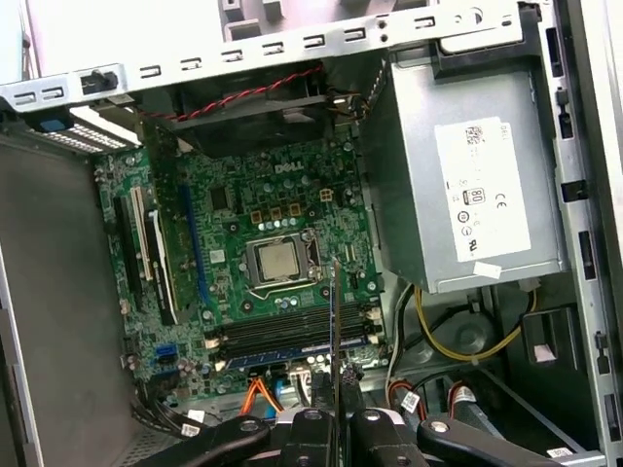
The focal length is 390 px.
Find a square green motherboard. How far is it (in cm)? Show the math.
Location: (228, 242)
Edges: (114, 270), (369, 230)
Apparent size = √((369 - 114)² + (270 - 230)²) = 258 px
Physical size ≈ 24.3 cm
Distance from the camera = focal length · physical size / apparent size = 390 · 24.3 / 258 = 36.7 cm
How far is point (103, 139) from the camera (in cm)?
31.8
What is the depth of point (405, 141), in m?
0.218
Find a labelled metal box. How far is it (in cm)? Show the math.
Location: (479, 209)
Edges: (445, 83), (481, 285)
Apparent size = √((481 - 445)² + (285 - 83)²) = 205 px
Physical size ≈ 11.6 cm
Distance from the camera = focal length · physical size / apparent size = 390 · 11.6 / 205 = 22.1 cm
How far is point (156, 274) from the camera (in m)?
0.292
